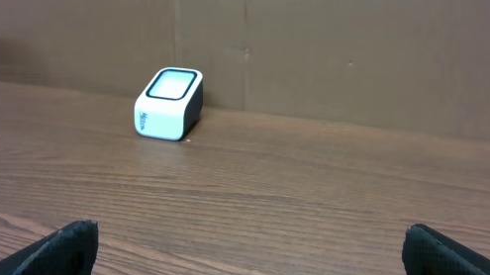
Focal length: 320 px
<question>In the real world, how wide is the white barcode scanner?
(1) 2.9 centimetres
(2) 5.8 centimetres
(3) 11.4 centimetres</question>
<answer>(3) 11.4 centimetres</answer>
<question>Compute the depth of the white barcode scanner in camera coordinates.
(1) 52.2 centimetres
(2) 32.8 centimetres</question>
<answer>(1) 52.2 centimetres</answer>
